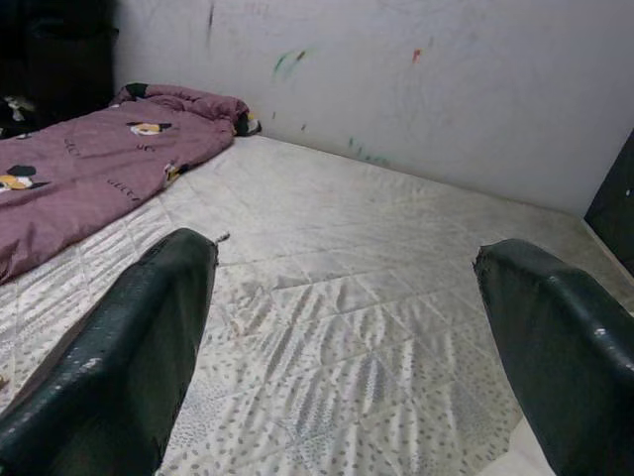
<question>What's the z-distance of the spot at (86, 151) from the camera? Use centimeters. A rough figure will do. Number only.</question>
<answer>106</answer>
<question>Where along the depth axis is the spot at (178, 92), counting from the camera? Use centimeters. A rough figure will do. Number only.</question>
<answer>145</answer>
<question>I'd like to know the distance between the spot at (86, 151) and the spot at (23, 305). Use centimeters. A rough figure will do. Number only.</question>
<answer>57</answer>
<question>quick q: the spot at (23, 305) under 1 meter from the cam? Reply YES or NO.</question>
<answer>YES</answer>
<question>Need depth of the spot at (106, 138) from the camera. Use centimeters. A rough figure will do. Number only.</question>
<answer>114</answer>
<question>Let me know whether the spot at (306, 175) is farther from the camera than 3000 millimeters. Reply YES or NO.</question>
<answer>NO</answer>
